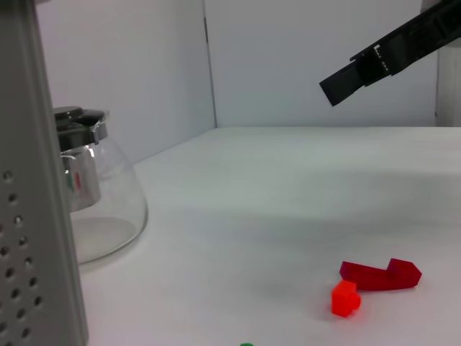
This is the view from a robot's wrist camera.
Query: Pick the item nearer the photo's right edge: the teapot or the red blocks?
Result: the red blocks
Query: Swiping on a touchscreen showing this image from the red blocks straight over to the teapot, would the swipe go left or right?
Result: left
